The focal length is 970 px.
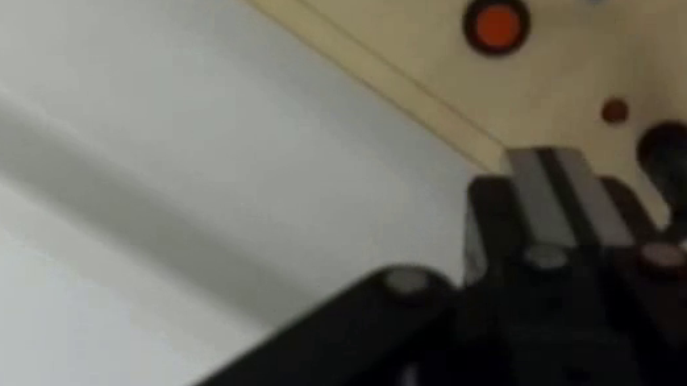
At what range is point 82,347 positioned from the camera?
0.28 m

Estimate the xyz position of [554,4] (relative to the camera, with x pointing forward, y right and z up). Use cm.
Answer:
(19.9, 4.4, 4.0)

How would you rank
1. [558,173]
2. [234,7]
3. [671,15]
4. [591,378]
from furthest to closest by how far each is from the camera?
1. [234,7]
2. [671,15]
3. [558,173]
4. [591,378]

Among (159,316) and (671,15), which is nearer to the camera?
(671,15)

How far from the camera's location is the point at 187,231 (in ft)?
0.83

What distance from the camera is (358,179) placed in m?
0.25

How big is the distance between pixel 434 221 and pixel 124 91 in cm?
8.7

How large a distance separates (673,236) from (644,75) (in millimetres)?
39

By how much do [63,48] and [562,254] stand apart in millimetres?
157

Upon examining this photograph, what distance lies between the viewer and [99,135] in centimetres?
25.1

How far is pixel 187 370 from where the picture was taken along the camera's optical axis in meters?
0.28

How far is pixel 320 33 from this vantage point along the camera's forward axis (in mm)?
205

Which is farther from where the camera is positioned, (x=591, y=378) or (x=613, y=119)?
(x=613, y=119)

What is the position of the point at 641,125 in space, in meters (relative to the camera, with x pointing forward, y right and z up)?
(0.208, 0.065, 0.015)

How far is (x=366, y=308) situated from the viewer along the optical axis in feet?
0.39

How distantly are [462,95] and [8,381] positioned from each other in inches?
6.40

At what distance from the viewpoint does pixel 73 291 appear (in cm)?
27.2

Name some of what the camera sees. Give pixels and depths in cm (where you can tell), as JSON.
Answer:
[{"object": "black-collared orange push button", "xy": [498, 25], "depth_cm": 19.6}, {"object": "black cable plug", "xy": [679, 186]}, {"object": "red indicator", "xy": [616, 112], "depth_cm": 20.6}]
